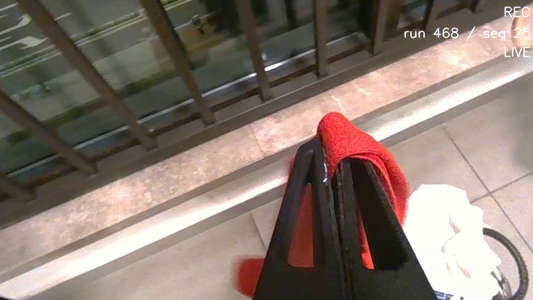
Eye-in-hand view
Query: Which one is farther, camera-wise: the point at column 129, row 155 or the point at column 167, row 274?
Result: point at column 167, row 274
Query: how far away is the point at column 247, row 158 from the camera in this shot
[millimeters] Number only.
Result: 877
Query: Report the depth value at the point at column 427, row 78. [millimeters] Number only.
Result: 893
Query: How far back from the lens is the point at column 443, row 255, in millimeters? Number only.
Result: 624
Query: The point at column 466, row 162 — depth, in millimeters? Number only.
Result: 1076
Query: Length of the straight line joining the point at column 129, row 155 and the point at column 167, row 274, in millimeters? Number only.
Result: 378
